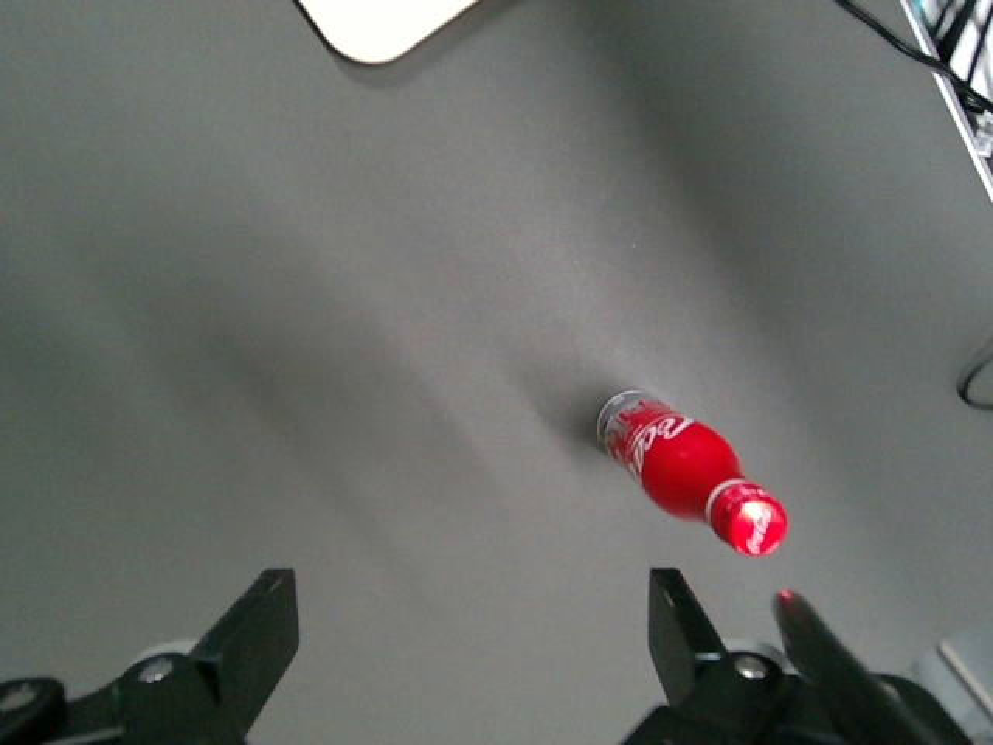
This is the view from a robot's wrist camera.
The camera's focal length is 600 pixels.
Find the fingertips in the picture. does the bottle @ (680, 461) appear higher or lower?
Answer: Higher
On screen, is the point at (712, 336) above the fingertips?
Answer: Yes
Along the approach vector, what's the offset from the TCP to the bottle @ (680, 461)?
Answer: Approximately 13.6 centimeters
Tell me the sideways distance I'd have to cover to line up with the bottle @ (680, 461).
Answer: 9.5 centimeters to the right
